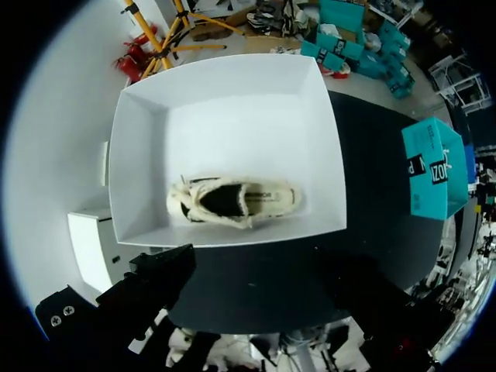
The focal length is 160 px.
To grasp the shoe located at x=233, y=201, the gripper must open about 2.9 inches.
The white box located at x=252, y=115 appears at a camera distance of 13.4 inches.
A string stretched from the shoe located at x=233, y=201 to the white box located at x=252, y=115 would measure 7.8 inches.
